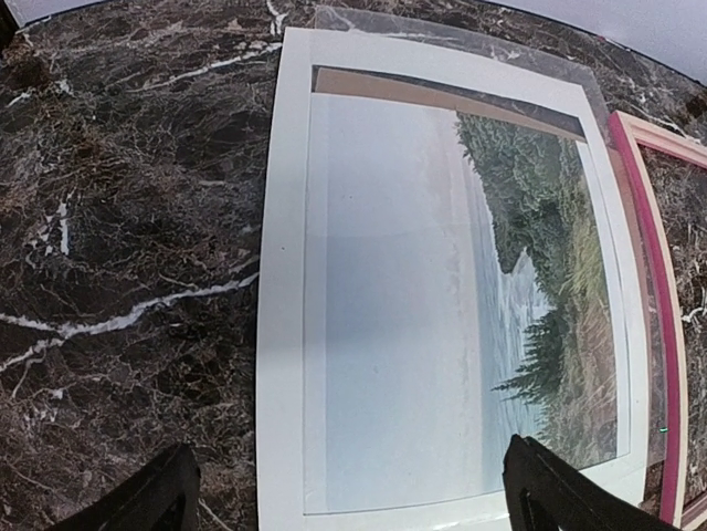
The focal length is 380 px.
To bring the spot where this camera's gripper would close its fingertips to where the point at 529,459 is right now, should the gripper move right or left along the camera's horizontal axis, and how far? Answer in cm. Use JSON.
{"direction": "right", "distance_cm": 4.4}

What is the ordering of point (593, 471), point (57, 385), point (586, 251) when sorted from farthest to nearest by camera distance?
point (586, 251) > point (593, 471) > point (57, 385)

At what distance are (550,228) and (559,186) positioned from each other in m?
0.043

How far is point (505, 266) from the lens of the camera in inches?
9.57

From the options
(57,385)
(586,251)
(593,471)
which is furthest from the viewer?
(586,251)

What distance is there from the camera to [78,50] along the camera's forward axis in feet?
0.799

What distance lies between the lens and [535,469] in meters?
0.075

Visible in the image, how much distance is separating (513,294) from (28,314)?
0.326 meters

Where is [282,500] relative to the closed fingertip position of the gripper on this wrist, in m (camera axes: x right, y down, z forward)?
(-0.037, 0.078, 0.092)

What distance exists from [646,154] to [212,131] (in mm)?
435

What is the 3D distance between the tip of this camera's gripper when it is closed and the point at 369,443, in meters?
0.119

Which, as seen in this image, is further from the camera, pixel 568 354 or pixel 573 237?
pixel 573 237

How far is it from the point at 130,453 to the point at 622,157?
1.555 feet

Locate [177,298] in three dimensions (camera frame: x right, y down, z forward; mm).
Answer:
(-98, 18, 209)

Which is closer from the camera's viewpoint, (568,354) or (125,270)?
(125,270)

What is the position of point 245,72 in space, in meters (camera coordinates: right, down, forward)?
(-0.075, -0.148, 0.257)

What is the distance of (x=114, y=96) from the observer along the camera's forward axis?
0.236m

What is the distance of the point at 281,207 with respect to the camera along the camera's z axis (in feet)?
0.752

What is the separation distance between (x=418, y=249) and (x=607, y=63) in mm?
393

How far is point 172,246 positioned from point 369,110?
16.6 centimetres

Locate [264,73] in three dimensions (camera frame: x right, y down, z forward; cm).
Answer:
(-6.0, -14.6, 25.9)

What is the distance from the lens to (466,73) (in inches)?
11.46

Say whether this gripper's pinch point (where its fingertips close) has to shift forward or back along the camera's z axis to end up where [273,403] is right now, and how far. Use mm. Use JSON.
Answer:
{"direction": "forward", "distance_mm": 107}

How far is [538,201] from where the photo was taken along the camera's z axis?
0.861ft

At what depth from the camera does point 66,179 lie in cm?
21.4

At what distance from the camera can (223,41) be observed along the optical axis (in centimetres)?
26.3
